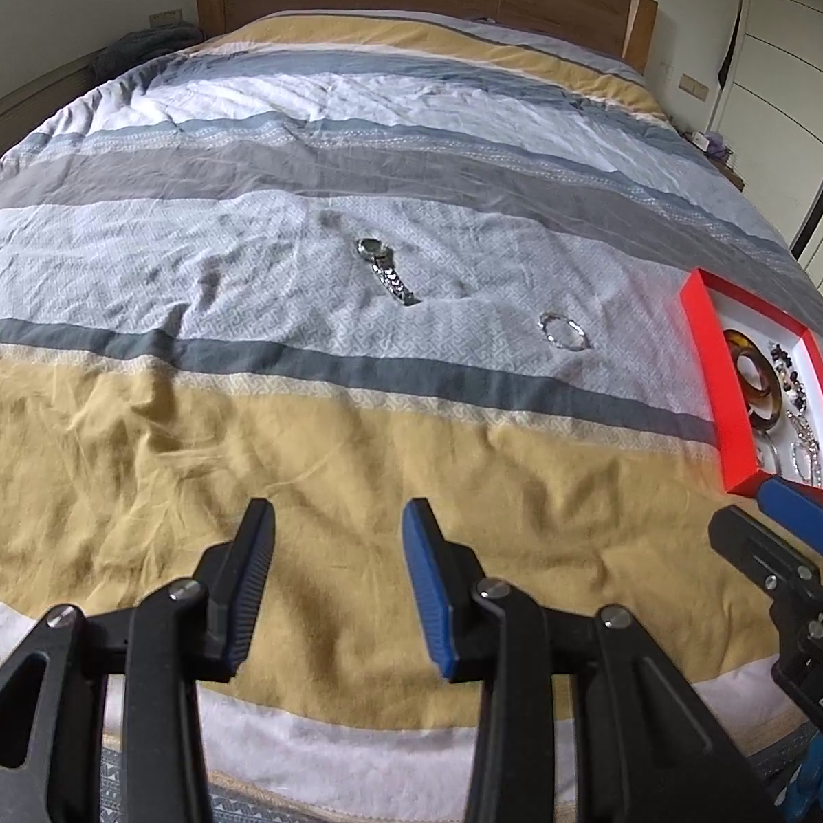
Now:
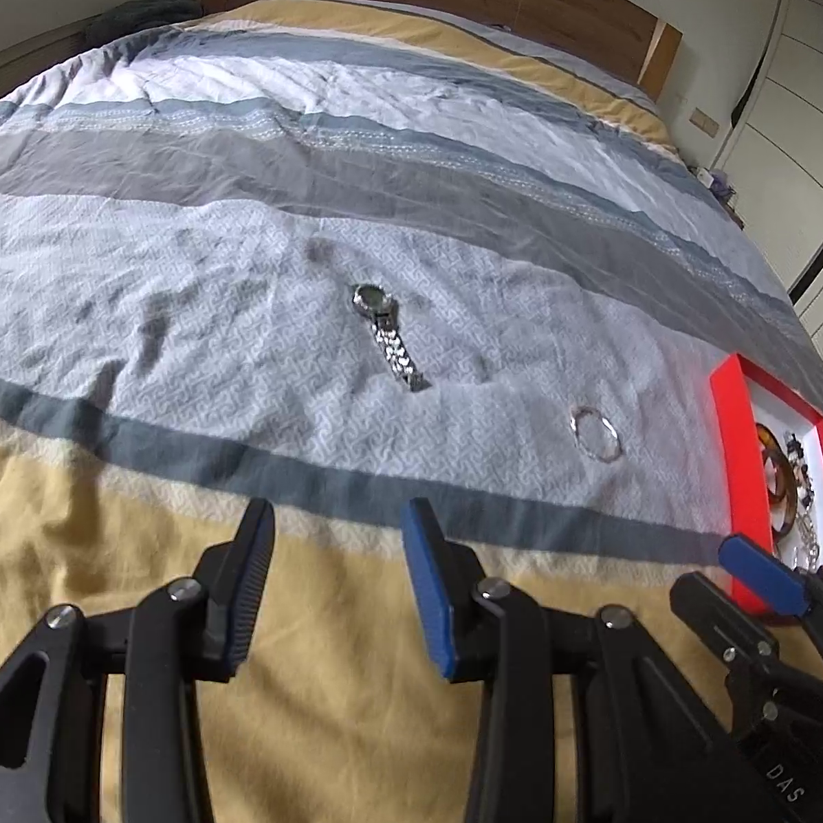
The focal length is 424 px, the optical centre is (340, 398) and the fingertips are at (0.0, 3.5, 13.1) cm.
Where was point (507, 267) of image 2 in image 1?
[480, 218]
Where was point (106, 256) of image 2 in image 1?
[163, 239]
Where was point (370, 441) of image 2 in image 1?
[375, 336]
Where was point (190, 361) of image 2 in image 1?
[239, 298]
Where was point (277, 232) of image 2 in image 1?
[296, 209]
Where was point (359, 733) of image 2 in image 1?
[377, 542]
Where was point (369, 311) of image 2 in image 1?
[370, 256]
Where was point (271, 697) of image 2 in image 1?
[306, 511]
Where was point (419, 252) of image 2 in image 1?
[408, 214]
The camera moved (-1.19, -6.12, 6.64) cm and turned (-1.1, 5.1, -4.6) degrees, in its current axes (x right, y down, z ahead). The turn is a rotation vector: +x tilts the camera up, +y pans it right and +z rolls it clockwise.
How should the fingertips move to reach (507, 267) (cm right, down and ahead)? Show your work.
Match in image 1: (480, 218)
Lens distortion: too large to triangulate
Estimated depth ≈ 26.8 cm
Right of the camera ≈ 11.7 cm
Down from the camera ≈ -9.1 cm
Offset = (right, down, depth) − fingertips = (11.7, -9.1, 26.8) − (0.0, 3.5, 13.1) = (11.7, -12.6, 13.7) cm
Between the fingers? no
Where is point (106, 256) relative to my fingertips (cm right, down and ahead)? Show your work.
Match in image 1: (163, 239)
Lens distortion: too large to triangulate
Estimated depth ≈ 23.6 cm
Right of the camera ≈ -15.4 cm
Down from the camera ≈ -9.3 cm
Offset = (right, down, depth) − fingertips = (-15.4, -9.3, 23.6) − (0.0, 3.5, 13.1) = (-15.4, -12.8, 10.5) cm
Between the fingers? no
